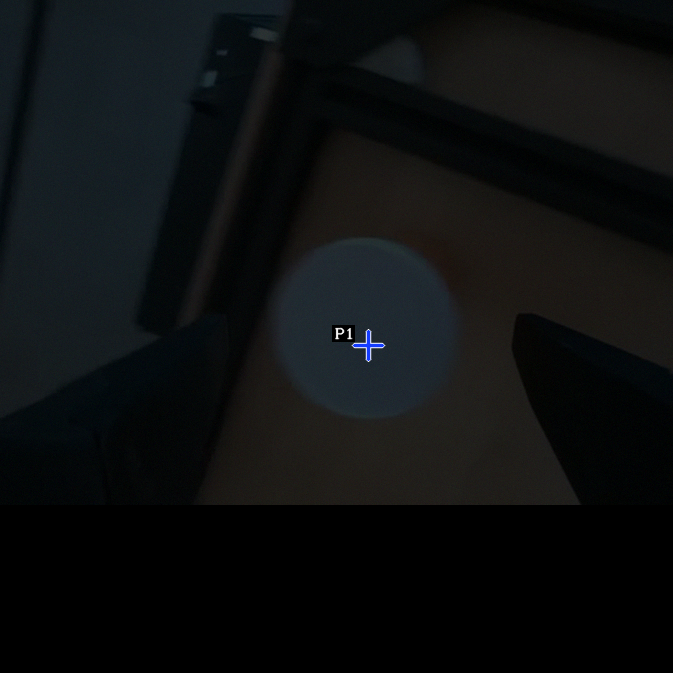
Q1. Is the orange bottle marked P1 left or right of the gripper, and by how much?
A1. That's 0.002 metres left.

